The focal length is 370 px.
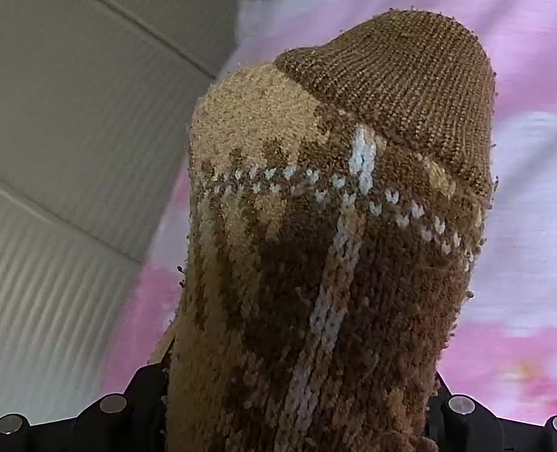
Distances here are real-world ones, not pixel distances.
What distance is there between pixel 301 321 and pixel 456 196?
38 mm

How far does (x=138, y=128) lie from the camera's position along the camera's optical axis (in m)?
1.351

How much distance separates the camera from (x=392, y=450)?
0.064 metres

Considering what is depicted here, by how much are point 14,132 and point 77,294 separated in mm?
619

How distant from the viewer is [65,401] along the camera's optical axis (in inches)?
40.58

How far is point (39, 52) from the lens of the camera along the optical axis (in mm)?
1108

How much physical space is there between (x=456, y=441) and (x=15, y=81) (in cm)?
152.3

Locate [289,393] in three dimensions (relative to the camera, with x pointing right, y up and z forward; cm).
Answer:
(0.2, -3.0, 6.3)

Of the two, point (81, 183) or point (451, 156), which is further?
point (81, 183)

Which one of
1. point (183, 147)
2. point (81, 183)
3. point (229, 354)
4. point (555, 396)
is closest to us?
point (229, 354)

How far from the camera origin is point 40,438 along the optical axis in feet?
0.216

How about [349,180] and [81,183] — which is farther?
[81,183]

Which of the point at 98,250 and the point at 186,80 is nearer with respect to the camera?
the point at 98,250

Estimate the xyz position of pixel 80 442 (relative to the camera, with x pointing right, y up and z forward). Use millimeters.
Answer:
(-43, -46, 62)

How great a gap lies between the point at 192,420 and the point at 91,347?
129.1 centimetres

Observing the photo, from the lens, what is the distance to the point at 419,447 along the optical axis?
67 mm

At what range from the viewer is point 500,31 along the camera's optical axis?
21.5 cm

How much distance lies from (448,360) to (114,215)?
1.265 metres

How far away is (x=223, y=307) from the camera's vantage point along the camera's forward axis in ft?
0.223

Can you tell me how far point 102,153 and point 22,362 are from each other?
0.795m

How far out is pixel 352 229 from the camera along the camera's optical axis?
0.065 m

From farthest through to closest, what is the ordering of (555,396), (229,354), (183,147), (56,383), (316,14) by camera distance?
(183,147)
(56,383)
(316,14)
(555,396)
(229,354)

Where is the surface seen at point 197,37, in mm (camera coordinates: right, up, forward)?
(-379, 868, 1543)
